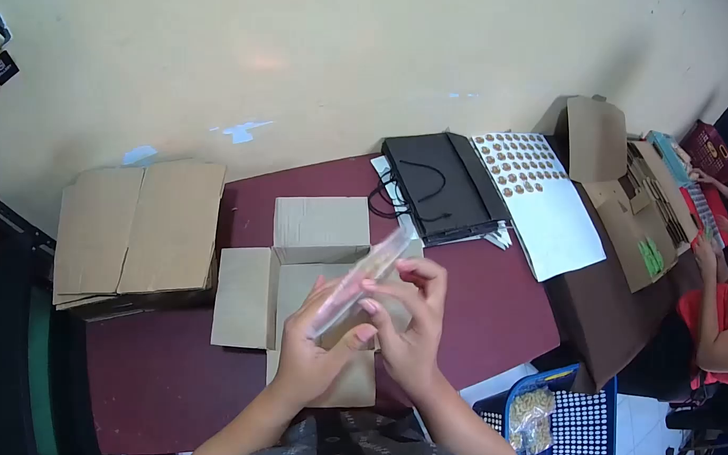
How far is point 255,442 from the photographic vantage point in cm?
27.8

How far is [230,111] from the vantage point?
65.9cm

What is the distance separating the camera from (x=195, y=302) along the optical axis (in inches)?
24.07

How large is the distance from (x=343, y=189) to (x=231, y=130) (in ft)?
1.026

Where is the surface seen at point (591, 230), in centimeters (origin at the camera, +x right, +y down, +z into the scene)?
(71.7, -1.5, 83.4)

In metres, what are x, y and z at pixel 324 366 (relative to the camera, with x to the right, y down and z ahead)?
(-0.034, 0.126, 0.274)

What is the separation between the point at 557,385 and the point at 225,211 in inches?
44.84

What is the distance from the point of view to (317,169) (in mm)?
832

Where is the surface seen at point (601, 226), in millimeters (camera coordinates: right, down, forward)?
(783, -30, 855)

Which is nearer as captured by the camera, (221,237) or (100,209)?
(100,209)

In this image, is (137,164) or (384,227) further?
(384,227)

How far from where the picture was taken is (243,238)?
75.4cm

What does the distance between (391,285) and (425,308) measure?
0.038 metres

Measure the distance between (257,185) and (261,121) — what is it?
17.5 centimetres

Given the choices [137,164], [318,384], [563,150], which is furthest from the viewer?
[563,150]

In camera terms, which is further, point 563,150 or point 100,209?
point 563,150

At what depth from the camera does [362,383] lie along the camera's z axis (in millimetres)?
492

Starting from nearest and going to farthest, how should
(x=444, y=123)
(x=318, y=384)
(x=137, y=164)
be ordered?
(x=318, y=384), (x=137, y=164), (x=444, y=123)

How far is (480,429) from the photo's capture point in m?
0.314

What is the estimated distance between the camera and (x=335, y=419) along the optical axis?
0.444 meters

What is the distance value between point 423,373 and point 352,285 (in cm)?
11.7

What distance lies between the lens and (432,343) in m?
0.292

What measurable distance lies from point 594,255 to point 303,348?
2.974ft
